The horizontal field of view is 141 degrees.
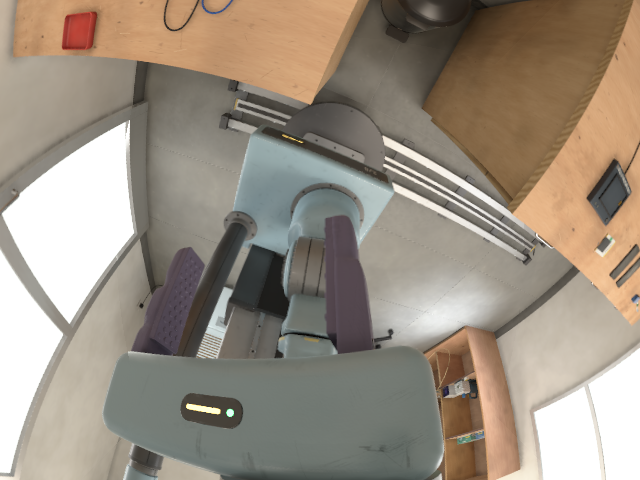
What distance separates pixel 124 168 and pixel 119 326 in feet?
4.270

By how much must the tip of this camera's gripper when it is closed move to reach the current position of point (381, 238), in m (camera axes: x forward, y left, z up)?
(1.442, -0.374, 0.005)

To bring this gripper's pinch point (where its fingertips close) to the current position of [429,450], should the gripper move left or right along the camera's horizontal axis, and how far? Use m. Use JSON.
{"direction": "right", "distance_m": 0.017}

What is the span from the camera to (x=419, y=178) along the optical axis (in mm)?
1242

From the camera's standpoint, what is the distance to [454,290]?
5.973 ft

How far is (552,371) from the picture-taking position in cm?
136.7

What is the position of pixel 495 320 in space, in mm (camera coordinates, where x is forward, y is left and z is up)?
(2076, -1737, -797)

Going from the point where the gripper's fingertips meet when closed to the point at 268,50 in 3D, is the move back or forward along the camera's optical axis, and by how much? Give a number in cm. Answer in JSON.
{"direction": "forward", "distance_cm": 20.0}

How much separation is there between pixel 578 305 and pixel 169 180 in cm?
327.2

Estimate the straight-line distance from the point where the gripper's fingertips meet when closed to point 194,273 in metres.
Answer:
0.073

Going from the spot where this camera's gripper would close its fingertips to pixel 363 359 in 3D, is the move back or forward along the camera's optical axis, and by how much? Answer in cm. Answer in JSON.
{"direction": "back", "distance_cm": 6.6}

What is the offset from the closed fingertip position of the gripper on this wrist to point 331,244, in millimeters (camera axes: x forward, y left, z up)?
(-19, -1, -6)

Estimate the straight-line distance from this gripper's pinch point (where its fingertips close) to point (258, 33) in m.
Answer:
0.373

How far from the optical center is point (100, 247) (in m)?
1.154

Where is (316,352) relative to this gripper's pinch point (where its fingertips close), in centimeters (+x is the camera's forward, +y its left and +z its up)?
(21.5, 0.8, -15.9)

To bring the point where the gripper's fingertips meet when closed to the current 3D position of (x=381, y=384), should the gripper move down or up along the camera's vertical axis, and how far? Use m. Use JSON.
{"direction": "down", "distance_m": 0.034}

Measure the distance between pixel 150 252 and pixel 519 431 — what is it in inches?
143.16

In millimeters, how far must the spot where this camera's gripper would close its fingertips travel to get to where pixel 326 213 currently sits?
363

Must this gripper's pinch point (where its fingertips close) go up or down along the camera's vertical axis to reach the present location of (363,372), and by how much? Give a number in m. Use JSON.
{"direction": "down", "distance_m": 0.032}

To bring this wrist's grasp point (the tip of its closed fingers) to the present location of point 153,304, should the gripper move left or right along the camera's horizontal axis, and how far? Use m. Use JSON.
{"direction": "left", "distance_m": 0.080}
